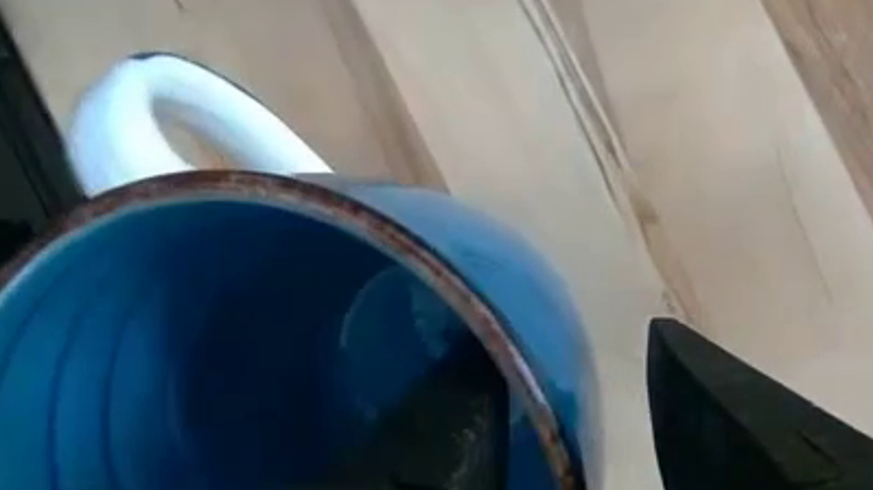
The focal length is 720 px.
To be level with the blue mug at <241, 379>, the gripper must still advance 27 mm.
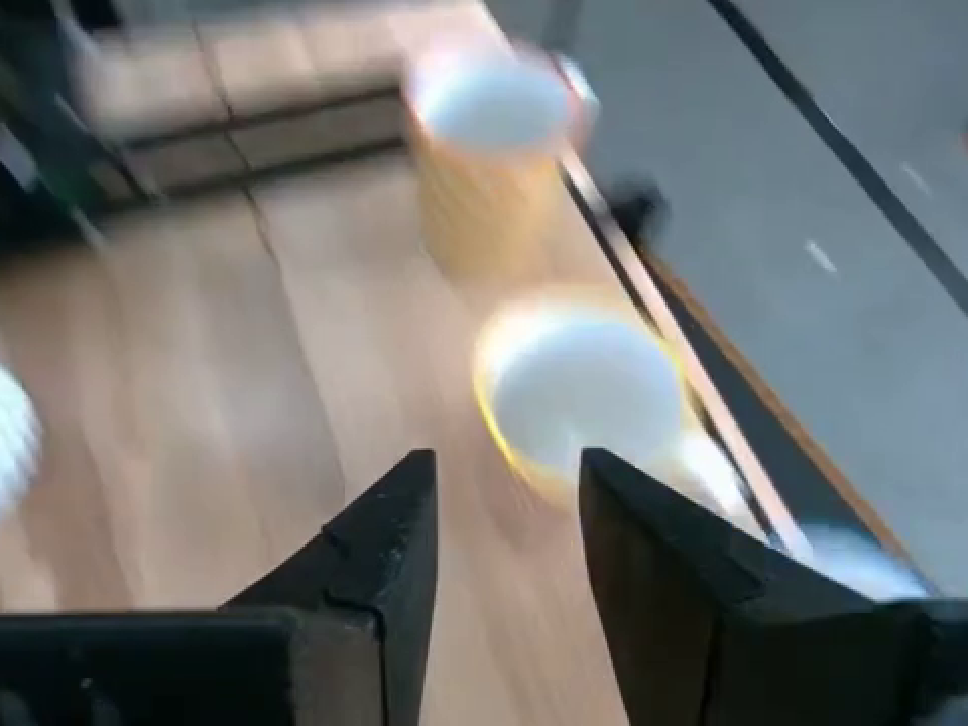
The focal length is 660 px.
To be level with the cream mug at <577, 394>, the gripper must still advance 170 mm.
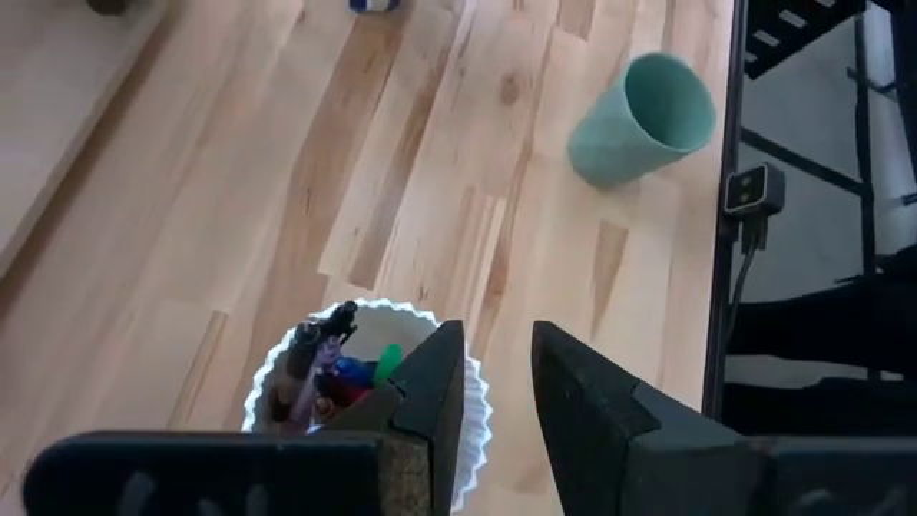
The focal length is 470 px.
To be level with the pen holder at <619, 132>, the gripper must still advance 286 mm.
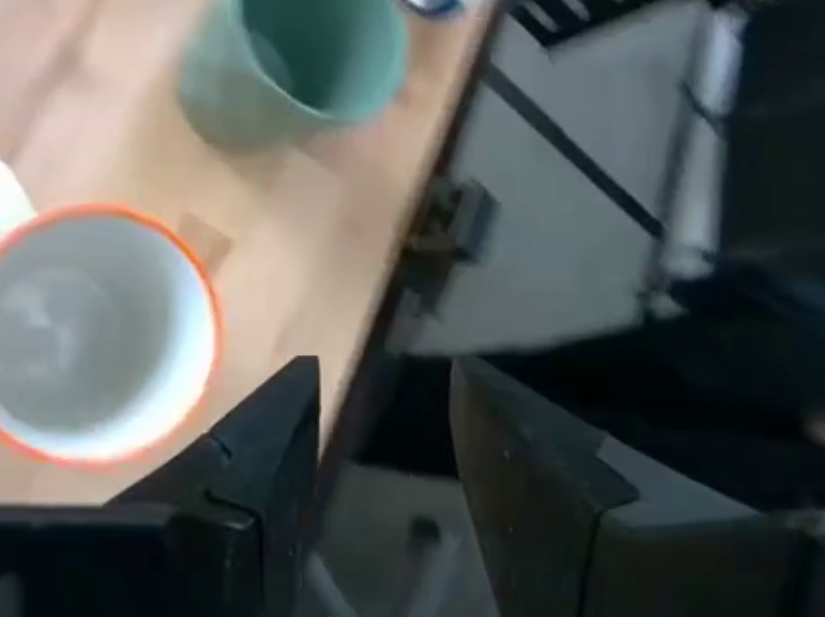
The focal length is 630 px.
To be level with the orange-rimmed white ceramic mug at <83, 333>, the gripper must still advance 173 mm.
